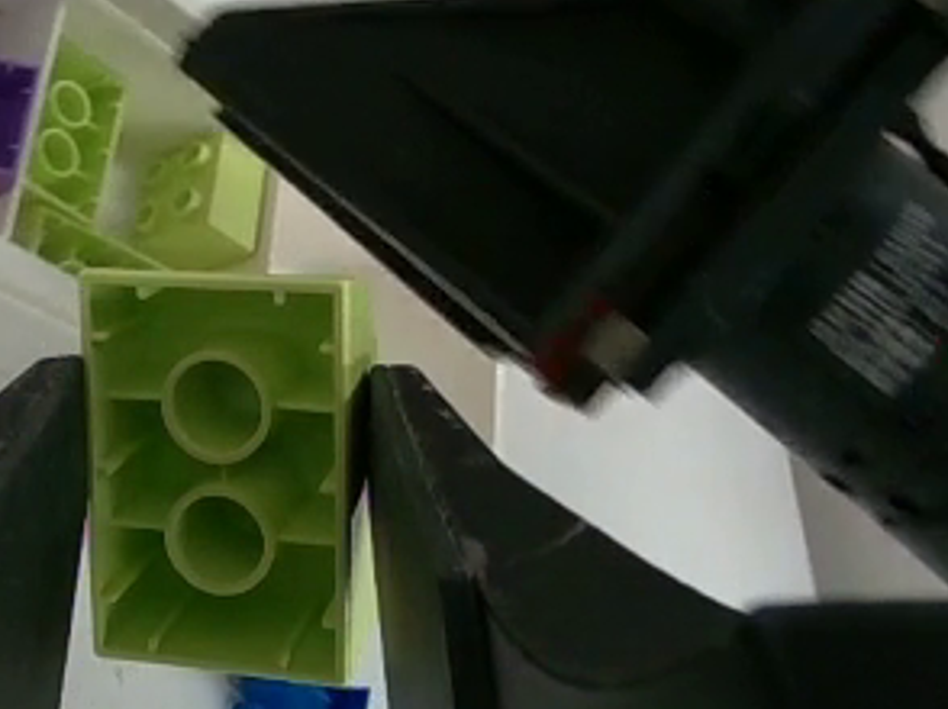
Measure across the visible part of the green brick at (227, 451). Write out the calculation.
Real size ≈ 4.4 cm
Opposite edges: (227, 275), (227, 671)
Size in pixels = 671 - 275 = 396 px
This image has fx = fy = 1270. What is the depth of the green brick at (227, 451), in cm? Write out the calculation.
Depth = focal length × real size / size in pixels = 1270 × 4.4 / 396 = 14.1 cm
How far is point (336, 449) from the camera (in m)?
0.14
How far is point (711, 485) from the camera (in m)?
0.66
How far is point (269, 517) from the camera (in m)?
0.14
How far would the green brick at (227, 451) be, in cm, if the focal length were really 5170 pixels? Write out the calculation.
Depth = focal length × real size / size in pixels = 5170 × 4.4 / 396 = 57.4 cm
